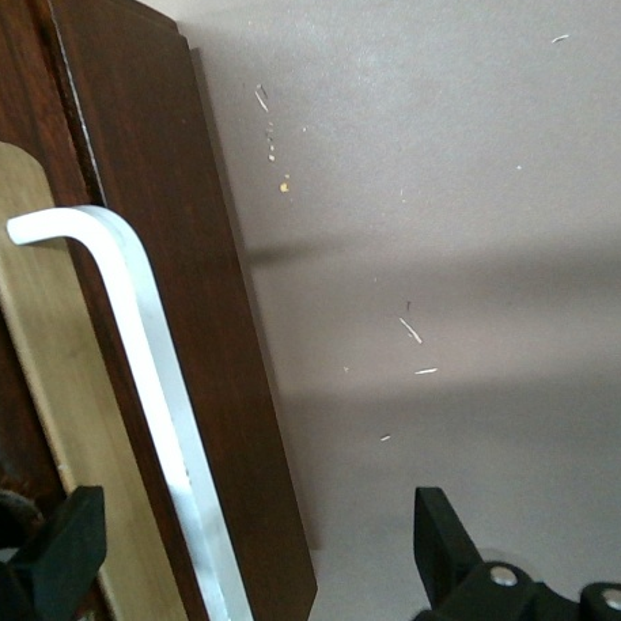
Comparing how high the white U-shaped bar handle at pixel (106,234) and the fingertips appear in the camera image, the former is higher.
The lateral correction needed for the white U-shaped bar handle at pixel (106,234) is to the left.
